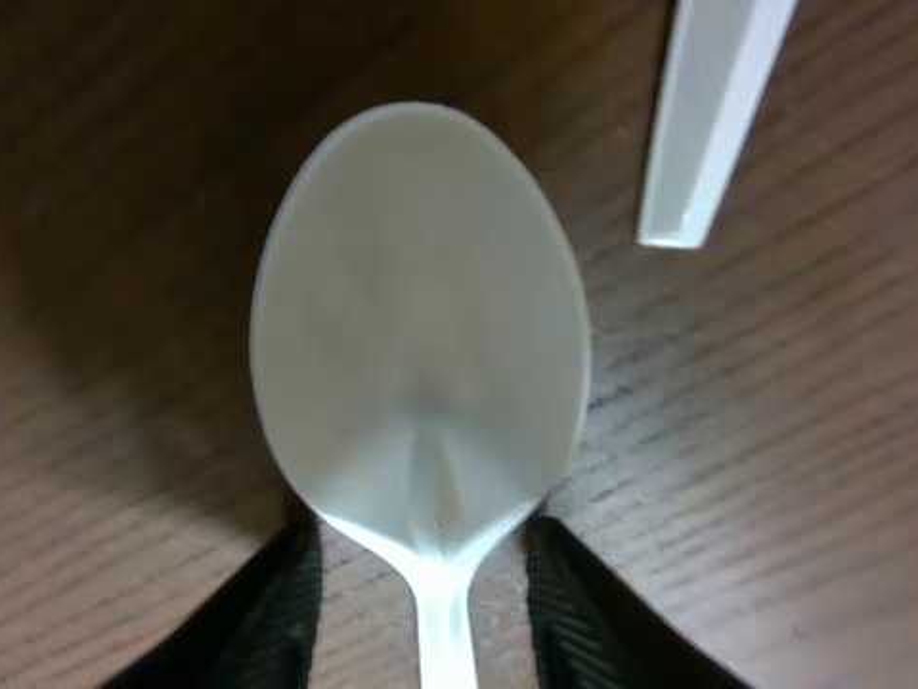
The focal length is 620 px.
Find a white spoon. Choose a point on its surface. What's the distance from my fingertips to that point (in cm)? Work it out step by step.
Where the fingertips would meet: at (411, 570), depth ≈ 9.5 cm
White spoon: at (421, 316), depth ≈ 7.5 cm
Forward = object depth − fingertip depth = 7.5 − 9.5 = -2.0 cm
Right of the fingertips ≈ 0.1 cm
Down from the fingertips ≈ -3.8 cm
Total distance = √(forward² + right² + down²) = √((-2.0)² + 0.1² + (-3.8)²) = 4.3 cm
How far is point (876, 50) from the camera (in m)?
0.07
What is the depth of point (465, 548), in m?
0.09
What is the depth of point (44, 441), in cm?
8.4
